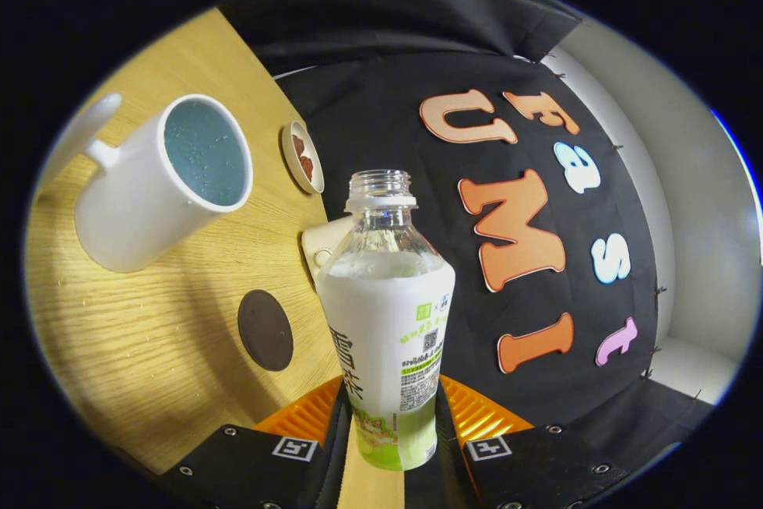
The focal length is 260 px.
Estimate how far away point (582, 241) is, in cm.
56.0
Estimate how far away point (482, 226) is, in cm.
55.5
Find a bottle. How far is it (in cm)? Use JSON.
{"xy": [388, 324], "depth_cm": 8.5}
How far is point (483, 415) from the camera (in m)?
0.094
